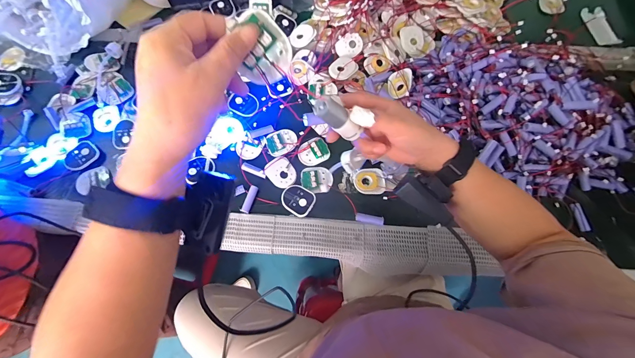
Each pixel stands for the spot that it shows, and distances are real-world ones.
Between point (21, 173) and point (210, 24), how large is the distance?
0.578 meters

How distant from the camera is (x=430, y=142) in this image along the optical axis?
31.9cm

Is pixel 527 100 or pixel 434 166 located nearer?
pixel 434 166

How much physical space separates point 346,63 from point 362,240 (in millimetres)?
354

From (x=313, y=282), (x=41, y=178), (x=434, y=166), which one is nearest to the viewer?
(x=434, y=166)

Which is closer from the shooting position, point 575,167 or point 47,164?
point 575,167

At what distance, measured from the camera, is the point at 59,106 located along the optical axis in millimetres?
570

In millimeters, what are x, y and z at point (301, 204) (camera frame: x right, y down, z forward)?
(-29, 46, 510)

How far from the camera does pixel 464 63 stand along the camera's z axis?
0.538m

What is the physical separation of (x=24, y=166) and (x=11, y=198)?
6.0cm

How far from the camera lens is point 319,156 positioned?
54.5cm

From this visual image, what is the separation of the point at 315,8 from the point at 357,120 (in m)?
0.475

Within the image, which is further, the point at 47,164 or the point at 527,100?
the point at 47,164

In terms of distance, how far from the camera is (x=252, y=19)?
0.720ft

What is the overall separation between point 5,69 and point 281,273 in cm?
93.4

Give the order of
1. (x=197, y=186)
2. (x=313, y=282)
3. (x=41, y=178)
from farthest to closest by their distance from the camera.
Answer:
1. (x=313, y=282)
2. (x=41, y=178)
3. (x=197, y=186)

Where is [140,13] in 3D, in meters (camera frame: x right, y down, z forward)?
(-0.408, -0.381, 0.658)

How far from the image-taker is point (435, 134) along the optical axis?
32.2 centimetres

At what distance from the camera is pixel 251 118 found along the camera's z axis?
0.574 meters

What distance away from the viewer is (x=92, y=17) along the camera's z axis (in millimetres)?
562

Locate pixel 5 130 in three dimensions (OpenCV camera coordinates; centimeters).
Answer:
(-62.4, -9.7, 57.2)

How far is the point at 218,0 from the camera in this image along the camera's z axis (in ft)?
2.068

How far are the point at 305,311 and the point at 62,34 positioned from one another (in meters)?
0.811
